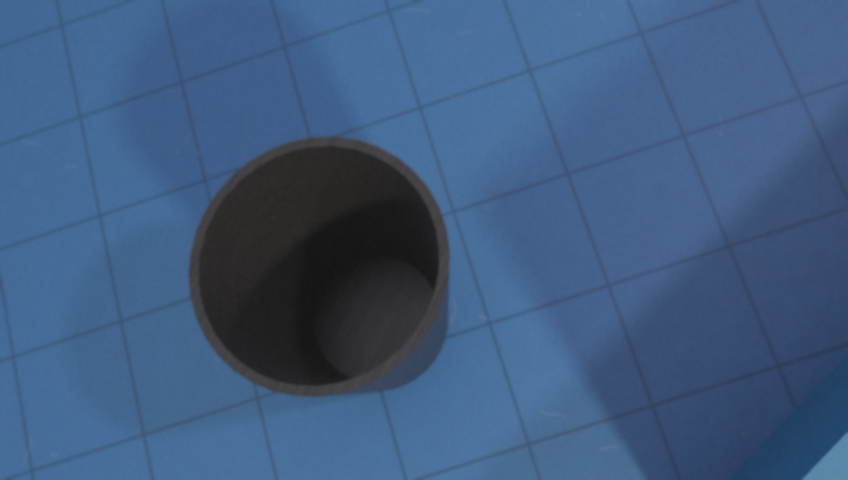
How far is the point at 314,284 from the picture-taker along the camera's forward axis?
351 mm

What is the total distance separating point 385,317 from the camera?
351 mm

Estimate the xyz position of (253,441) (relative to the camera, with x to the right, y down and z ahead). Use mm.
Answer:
(-63, 74, 350)

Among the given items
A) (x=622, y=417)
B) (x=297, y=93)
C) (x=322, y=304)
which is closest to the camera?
(x=622, y=417)

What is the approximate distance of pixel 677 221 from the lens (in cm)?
34.9

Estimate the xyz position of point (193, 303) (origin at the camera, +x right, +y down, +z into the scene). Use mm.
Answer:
(-66, 18, 272)

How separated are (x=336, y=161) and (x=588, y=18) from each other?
0.14m

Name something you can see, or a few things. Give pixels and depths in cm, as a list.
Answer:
- cup (323,270): 35.1 cm

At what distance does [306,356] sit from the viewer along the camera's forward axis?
1.084 ft

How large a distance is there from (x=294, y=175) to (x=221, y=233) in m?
0.03

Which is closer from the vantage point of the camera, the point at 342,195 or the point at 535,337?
the point at 342,195

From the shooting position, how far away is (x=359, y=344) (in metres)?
0.35

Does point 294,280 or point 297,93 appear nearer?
point 294,280

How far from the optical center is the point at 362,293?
35.5 centimetres

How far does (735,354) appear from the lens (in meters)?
0.33

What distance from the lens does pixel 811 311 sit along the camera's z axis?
13.14 inches

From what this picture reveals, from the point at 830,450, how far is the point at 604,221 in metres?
0.15

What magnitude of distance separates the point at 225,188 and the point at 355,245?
0.254 ft
